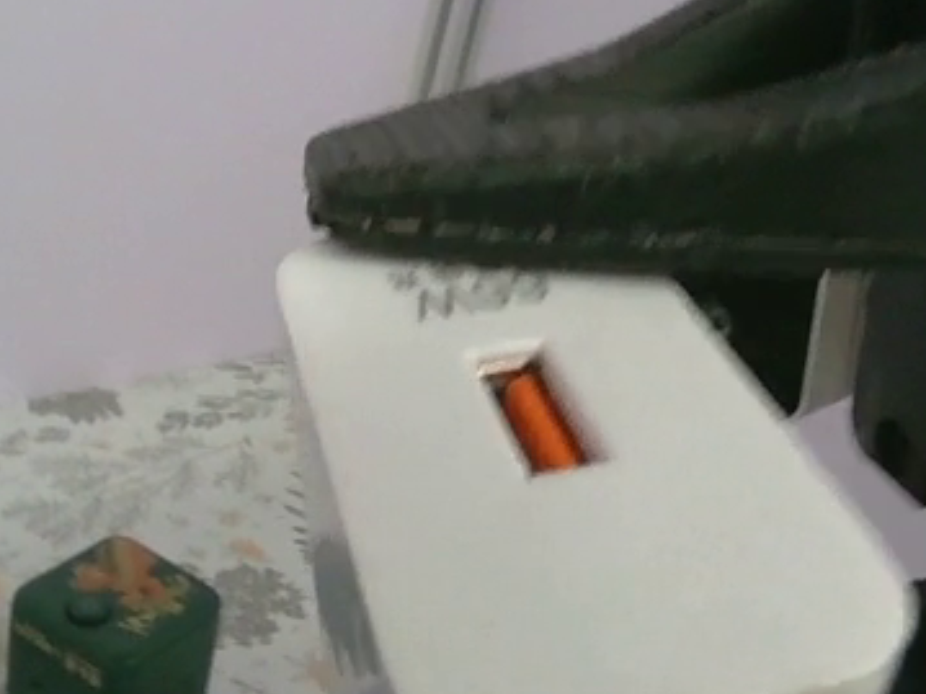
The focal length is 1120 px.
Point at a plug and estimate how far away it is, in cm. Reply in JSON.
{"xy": [594, 659], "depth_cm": 5.7}
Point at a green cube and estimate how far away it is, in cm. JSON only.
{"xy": [109, 648], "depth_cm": 37.0}
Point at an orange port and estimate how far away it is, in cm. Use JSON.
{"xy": [537, 416], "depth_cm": 7.4}
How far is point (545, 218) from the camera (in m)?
0.082
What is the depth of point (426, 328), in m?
0.079
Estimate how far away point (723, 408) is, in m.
0.071
